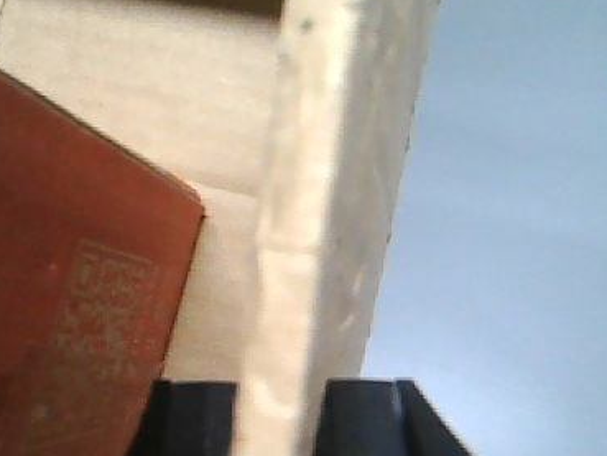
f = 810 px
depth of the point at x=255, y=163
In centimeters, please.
Approx. 27.4 centimeters.
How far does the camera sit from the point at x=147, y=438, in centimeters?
Approx. 9.8 centimeters.
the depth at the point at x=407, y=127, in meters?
Approx. 0.201 meters.
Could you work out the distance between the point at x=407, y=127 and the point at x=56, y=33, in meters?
Approx. 0.143 meters.
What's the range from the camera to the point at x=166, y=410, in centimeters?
Approx. 10.1 centimeters.
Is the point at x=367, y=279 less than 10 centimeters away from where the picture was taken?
No.
